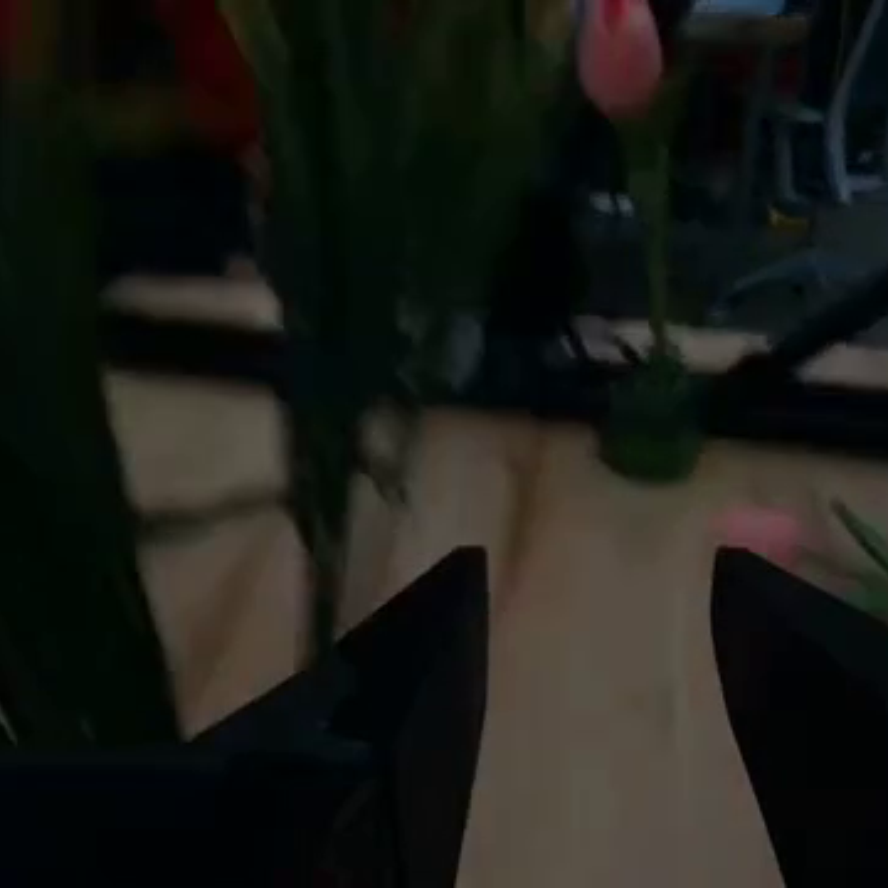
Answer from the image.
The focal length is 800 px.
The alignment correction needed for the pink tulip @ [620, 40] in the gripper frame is 1.8 centimetres to the right and 9.5 centimetres up.
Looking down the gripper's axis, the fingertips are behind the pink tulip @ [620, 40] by 20.8 centimetres.
